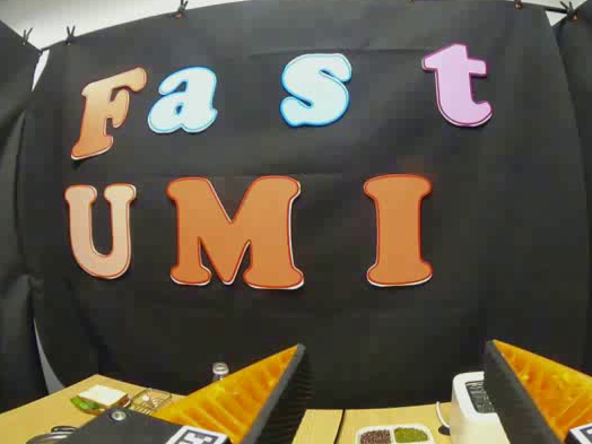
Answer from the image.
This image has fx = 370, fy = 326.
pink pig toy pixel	No pink pig toy in this image
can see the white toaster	Yes
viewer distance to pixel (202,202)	0.928 metres
